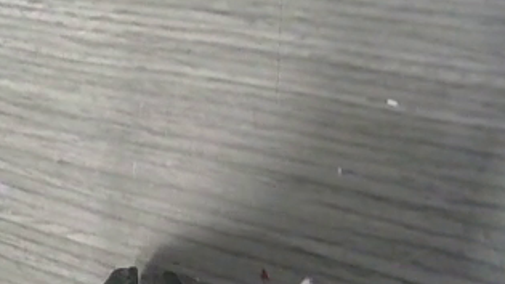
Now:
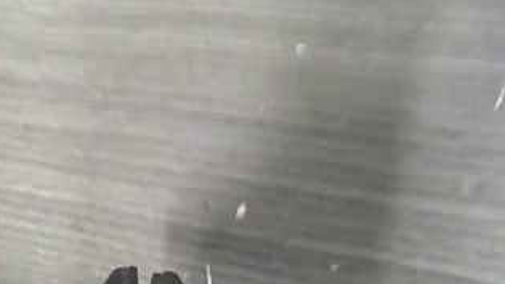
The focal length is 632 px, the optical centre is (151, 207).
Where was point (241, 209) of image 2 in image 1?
[303, 282]
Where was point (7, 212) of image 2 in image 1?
[38, 253]
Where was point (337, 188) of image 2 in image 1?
[422, 273]
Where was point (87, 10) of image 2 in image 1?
[136, 38]
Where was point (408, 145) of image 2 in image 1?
out of view
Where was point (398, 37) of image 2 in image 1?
out of view
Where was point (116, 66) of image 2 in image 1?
[166, 105]
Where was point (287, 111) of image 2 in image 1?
[367, 177]
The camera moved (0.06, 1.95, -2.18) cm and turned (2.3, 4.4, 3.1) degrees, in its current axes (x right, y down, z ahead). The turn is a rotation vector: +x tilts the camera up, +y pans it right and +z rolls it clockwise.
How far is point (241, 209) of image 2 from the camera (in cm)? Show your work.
Match in image 1: (303, 282)
Lens distortion: small
Corrected for the turn = (303, 282) rotated by (-2.3, -4.4, -3.1) degrees = (258, 300)
Shift in y = 300 - 209 = 91 px
Pixels from centre = 300 - 207 = 93 px
Depth = (focal length * move down - pixels from centre * move ahead) / shift = (632 * 1.95 - 93 * (-2.18)) / 91 = (1232.4 - (-202.74)) / 91 = 1435.14 / 91 = 15.8 cm
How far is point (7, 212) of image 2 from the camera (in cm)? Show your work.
Match in image 1: (38, 253)
Lens distortion: small
Corrected for the turn = (38, 253) rotated by (-2.3, -4.4, -3.1) degrees = (-10, 287)
Shift in y = 287 - 212 = 75 px
Pixels from centre = 287 - 207 = 80 px
Depth = (focal length * move down - pixels from centre * move ahead) / shift = (632 * 1.95 - 80 * (-2.18)) / 75 = (1232.4 - (-174.4)) / 75 = 1406.8 / 75 = 18.8 cm
